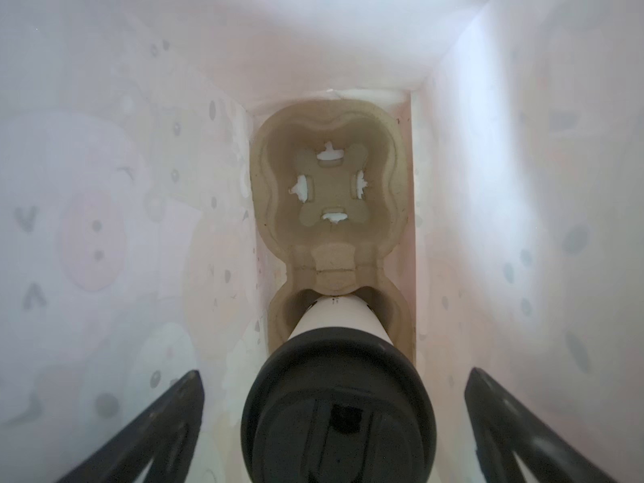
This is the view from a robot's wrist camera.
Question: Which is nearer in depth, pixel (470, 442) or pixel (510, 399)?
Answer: Pixel (510, 399) is closest.

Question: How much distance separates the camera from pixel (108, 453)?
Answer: Estimated at 6.8 cm.

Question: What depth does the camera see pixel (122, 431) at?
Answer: Somewhere near 7.4 cm.

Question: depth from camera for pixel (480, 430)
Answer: I'd estimate 8.1 cm.

